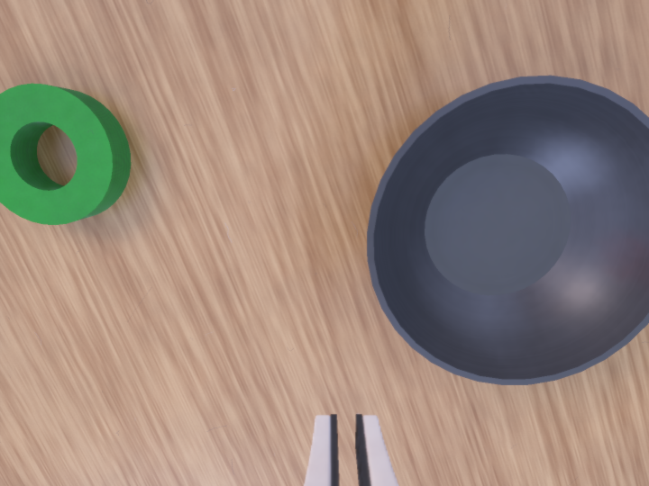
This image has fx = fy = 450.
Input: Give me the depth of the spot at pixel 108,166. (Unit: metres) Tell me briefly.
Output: Estimated at 0.210 m.
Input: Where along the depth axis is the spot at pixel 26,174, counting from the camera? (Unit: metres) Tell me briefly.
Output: Approximately 0.218 m.
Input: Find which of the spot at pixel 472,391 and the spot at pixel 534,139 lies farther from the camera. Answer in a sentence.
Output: The spot at pixel 472,391 lies farther out.
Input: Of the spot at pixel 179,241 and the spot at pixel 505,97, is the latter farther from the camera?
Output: No.
